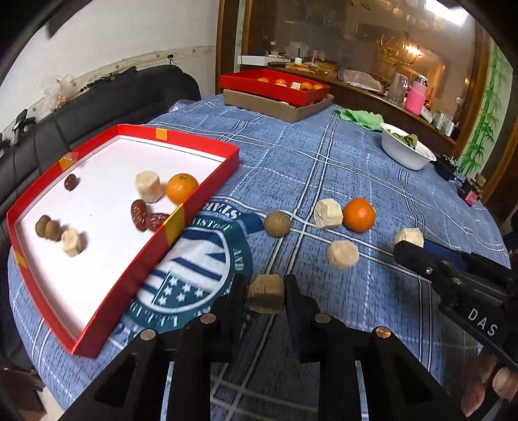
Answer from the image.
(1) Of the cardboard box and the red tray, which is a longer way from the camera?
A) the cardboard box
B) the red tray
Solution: A
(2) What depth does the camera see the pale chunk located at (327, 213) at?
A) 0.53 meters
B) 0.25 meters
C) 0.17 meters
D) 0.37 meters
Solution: C
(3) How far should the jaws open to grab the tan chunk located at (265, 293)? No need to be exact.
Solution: 0.02 meters.
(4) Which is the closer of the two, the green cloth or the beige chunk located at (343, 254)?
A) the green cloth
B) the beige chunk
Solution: B
